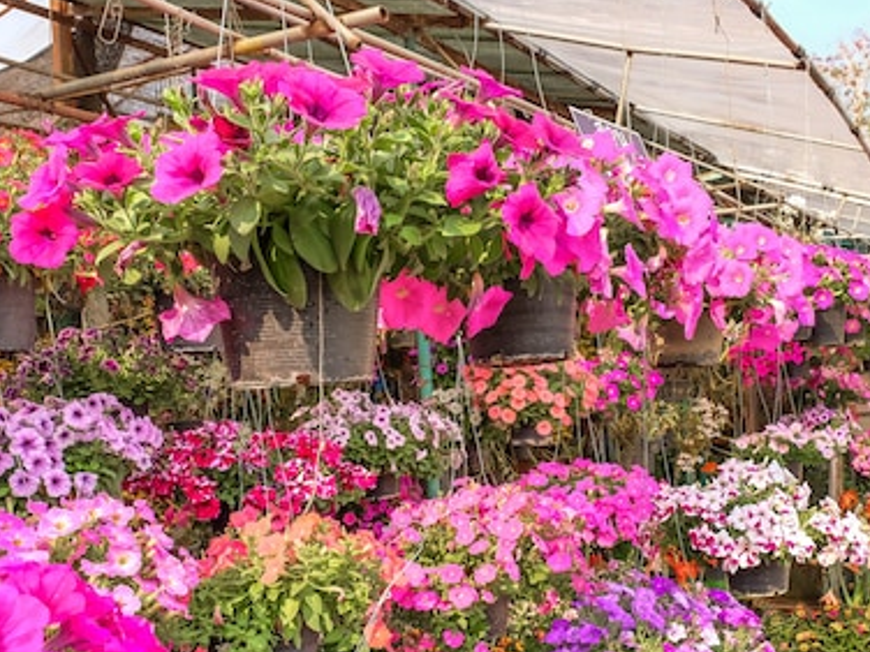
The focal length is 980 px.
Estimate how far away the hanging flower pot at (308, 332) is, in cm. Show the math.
Edge pixels: (221, 327), (377, 327)
Physical span ~ 17.5 cm
Apparent span = 377 - 221 = 156 px
Depth = focal length * physical span / apparent span = 980 * 17.5 / 156 = 109.9 cm
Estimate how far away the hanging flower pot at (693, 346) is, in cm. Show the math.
Edge pixels: (659, 340), (724, 340)
Physical span ~ 13.3 cm
Apparent span = 724 - 659 = 65 px
Depth = focal length * physical span / apparent span = 980 * 13.3 / 65 = 200.5 cm
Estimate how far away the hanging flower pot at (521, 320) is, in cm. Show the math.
Edge pixels: (470, 342), (574, 342)
Physical span ~ 13.9 cm
Apparent span = 574 - 470 = 104 px
Depth = focal length * physical span / apparent span = 980 * 13.9 / 104 = 131.0 cm
